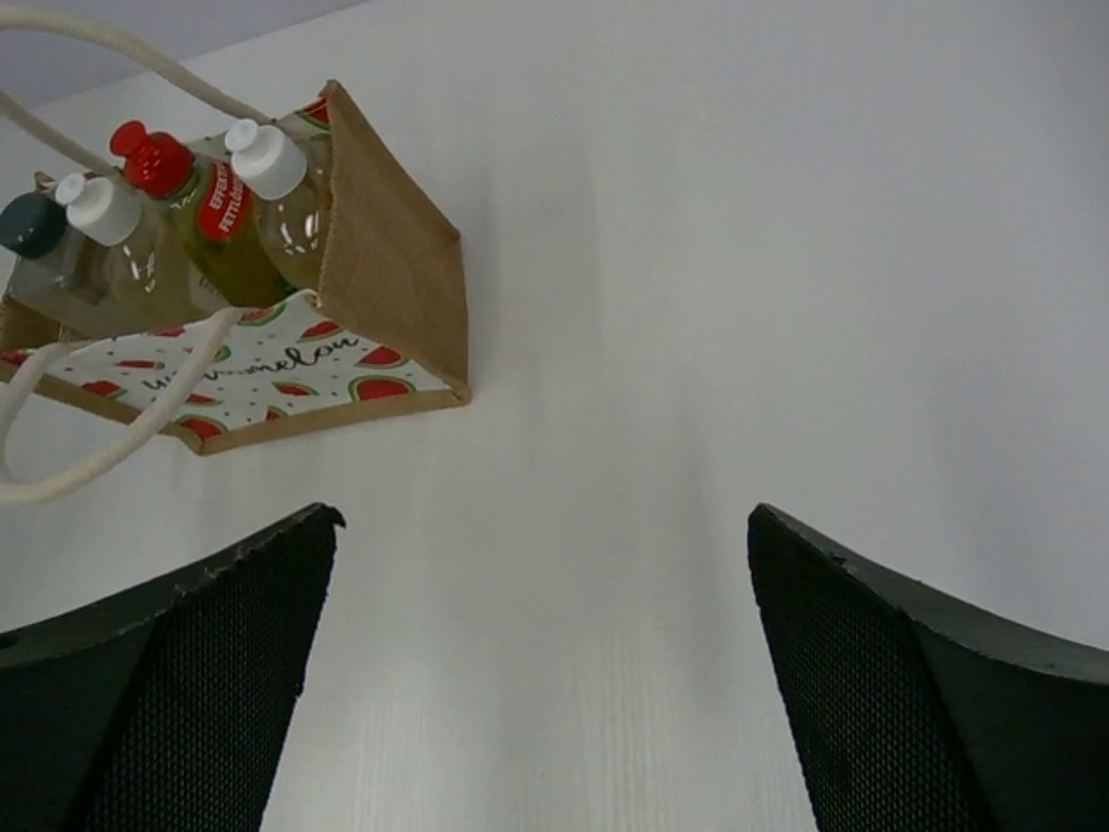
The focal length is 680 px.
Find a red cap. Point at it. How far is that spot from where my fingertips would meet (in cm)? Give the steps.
Where the fingertips would meet: at (537, 514), depth ≈ 14.9 cm
Red cap: at (160, 163), depth ≈ 31.9 cm
Forward = object depth - fingertip depth = 31.9 - 14.9 = 17.0 cm
Right of the fingertips ≈ -18.3 cm
Down from the fingertips ≈ -14.3 cm
Distance = √(forward² + right² + down²) = √(17.0² + (-18.3)² + (-14.3)²) = 28.8 cm
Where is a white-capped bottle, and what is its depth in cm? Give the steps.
Pixel: (290, 189)
Edges: (253, 213), (328, 184)
Apparent span = √((328 - 253)² + (213 - 184)²) = 80 px
True span ≈ 4.1 cm
Depth = focal length · true span / apparent span = 680 · 4.1 / 80 = 34.8 cm
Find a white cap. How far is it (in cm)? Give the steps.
Pixel: (267, 160)
Edges: (241, 179), (285, 135)
Apparent span = √((285 - 241)² + (179 - 135)²) = 62 px
True span ≈ 3.0 cm
Depth = focal length · true span / apparent span = 680 · 3.0 / 62 = 32.9 cm
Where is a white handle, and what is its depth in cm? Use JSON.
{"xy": [18, 493], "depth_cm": 27.8}
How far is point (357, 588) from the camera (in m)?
0.433
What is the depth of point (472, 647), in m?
0.400
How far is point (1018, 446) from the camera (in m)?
0.350
